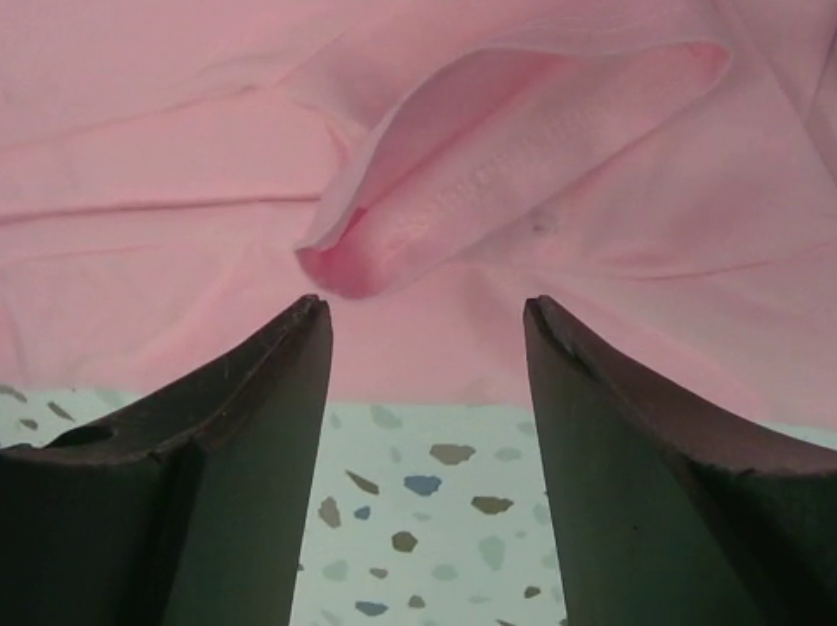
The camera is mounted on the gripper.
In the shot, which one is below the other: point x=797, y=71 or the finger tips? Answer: the finger tips
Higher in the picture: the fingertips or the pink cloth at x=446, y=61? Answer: the pink cloth at x=446, y=61
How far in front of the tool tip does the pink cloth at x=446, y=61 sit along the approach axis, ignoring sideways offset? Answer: 102 millimetres
